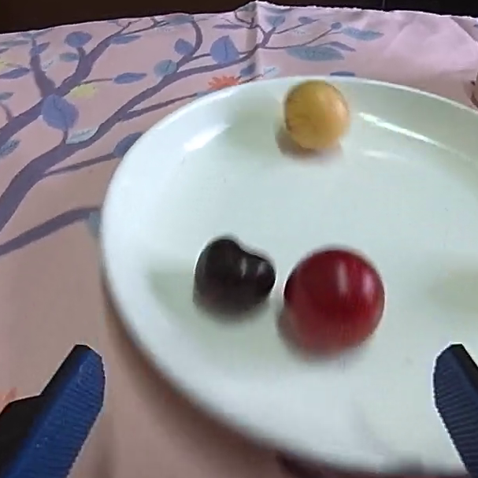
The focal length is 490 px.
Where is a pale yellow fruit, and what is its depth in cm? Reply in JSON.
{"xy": [315, 115], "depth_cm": 27.1}
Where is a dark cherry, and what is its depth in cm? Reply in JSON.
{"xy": [234, 275], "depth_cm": 18.7}
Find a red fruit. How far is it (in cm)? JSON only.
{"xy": [334, 298], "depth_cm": 17.1}
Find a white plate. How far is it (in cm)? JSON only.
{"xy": [432, 211], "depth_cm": 25.9}
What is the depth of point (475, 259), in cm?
23.3
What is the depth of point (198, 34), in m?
0.421
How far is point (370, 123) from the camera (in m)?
0.307
